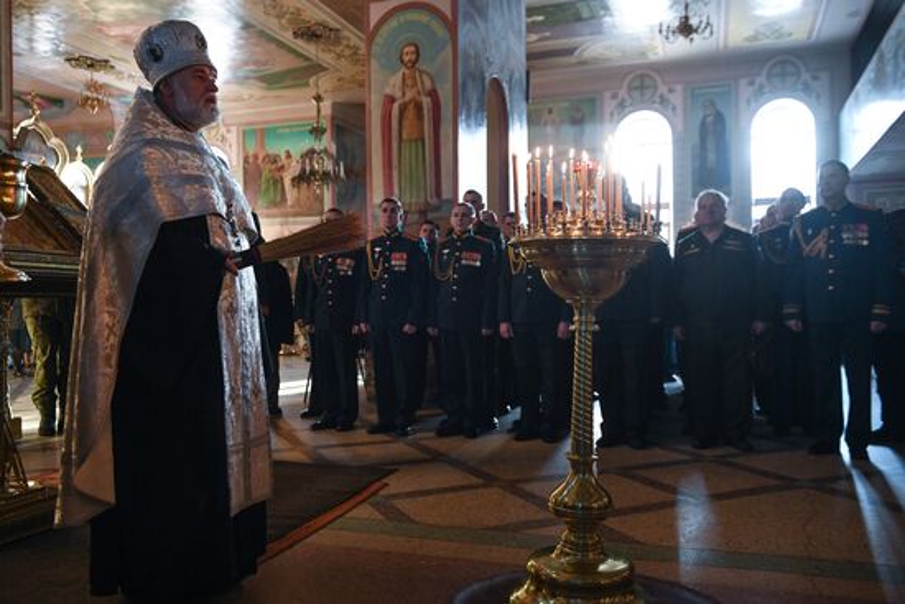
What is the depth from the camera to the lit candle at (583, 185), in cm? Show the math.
Opposite edges: (584, 151), (584, 218)
Physical size across the line of sight: about 23.8 cm
Size in the image = 218 - 151 = 67 px
Focal length: about 790 px
Distance = focal length * physical size / size in the image = 790 * 23.8 / 67 = 280.6 cm
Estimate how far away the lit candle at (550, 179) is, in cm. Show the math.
Opposite edges: (549, 145), (549, 213)
Physical size across the line of sight: about 24.7 cm
Size in the image = 213 - 145 = 68 px
Distance = focal length * physical size / size in the image = 790 * 24.7 / 68 = 287.0 cm
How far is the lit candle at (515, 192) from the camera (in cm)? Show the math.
Opposite edges: (514, 153), (516, 221)
Physical size across the line of sight: about 26.2 cm
Size in the image = sqrt((516 - 514)^2 + (221 - 153)^2) = 68 px
Distance = focal length * physical size / size in the image = 790 * 26.2 / 68 = 304.4 cm
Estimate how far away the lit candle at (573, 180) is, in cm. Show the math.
Opposite edges: (573, 149), (572, 219)
Physical size across the line of sight: about 25.4 cm
Size in the image = sqrt((573 - 572)^2 + (219 - 149)^2) = 70 px
Distance = focal length * physical size / size in the image = 790 * 25.4 / 70 = 286.7 cm
